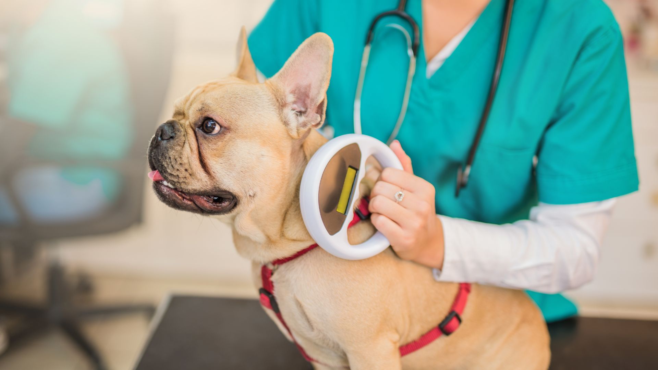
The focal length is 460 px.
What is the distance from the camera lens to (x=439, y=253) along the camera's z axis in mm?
731

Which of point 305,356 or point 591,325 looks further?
point 591,325

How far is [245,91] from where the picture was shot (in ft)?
2.20

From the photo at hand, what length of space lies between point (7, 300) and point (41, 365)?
39 cm

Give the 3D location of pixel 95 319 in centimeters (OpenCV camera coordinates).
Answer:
(-101, 58, 200)

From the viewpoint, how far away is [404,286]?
72 cm

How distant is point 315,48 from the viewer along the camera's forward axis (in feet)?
2.03

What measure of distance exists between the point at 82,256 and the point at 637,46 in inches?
111

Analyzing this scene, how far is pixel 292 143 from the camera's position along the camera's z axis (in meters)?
0.69

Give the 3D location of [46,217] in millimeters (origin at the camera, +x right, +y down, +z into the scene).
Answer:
(-1020, 117, 1677)

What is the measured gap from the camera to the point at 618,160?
795 mm

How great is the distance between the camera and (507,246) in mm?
757

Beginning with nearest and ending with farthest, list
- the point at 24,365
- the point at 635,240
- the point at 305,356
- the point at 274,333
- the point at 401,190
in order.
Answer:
the point at 401,190, the point at 305,356, the point at 274,333, the point at 24,365, the point at 635,240

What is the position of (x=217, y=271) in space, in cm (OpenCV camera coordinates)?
(-57, 44, 238)

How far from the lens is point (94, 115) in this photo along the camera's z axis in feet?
6.09

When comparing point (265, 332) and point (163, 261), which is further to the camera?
point (163, 261)

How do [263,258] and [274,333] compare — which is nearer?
[263,258]

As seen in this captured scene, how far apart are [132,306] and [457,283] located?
171 cm

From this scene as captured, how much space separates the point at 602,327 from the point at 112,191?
1621 millimetres

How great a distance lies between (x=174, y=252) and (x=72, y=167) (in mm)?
826

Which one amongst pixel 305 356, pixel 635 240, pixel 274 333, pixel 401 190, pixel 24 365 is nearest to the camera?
pixel 401 190

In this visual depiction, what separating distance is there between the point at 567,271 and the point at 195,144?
64 cm

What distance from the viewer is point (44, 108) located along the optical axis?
72.6 inches
